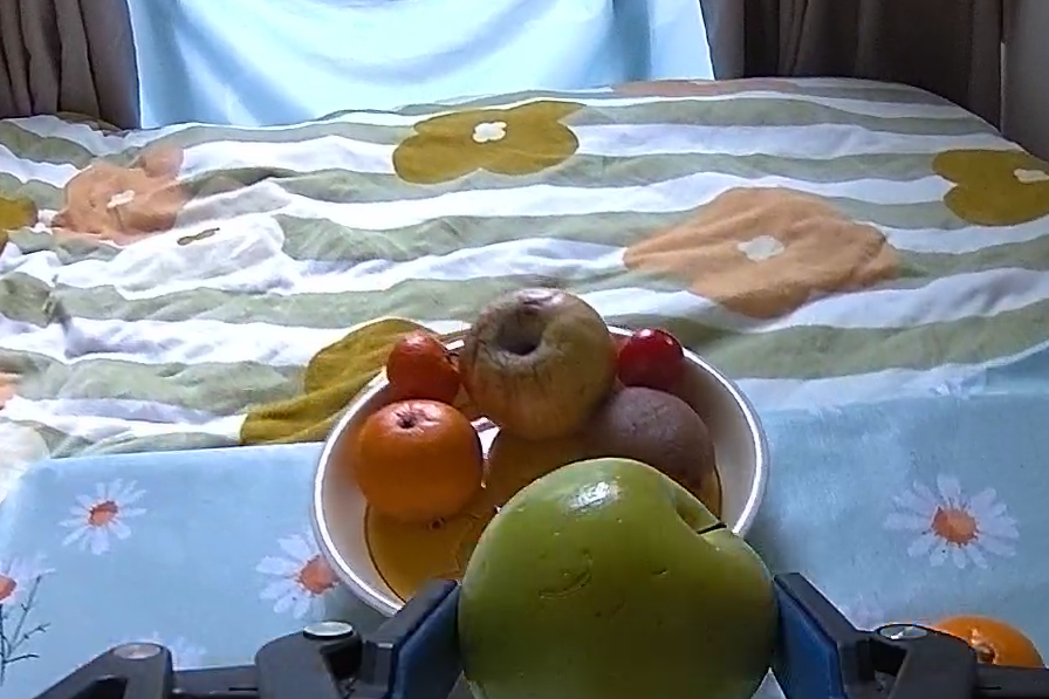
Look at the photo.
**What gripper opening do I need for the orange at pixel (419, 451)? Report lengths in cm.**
5.6 centimetres

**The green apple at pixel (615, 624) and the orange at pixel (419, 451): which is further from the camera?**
the orange

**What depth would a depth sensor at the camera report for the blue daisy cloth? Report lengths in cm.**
38.2 centimetres

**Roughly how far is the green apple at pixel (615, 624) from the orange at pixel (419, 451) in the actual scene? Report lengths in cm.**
25.7 centimetres

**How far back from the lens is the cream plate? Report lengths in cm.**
38.4 centimetres

